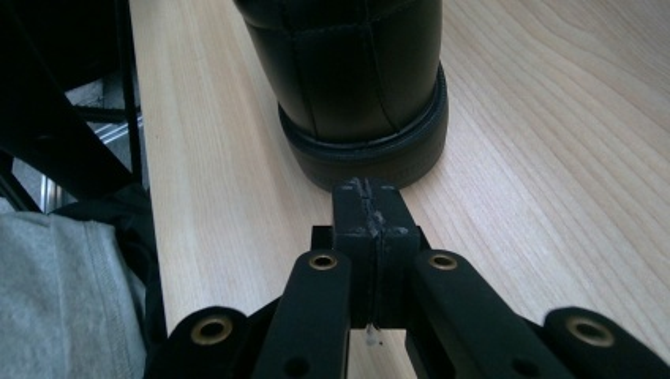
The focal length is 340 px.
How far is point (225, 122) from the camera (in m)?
0.21
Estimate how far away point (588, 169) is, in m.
0.15
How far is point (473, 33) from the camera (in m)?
0.20
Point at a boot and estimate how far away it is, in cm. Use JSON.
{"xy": [348, 51], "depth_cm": 10.5}
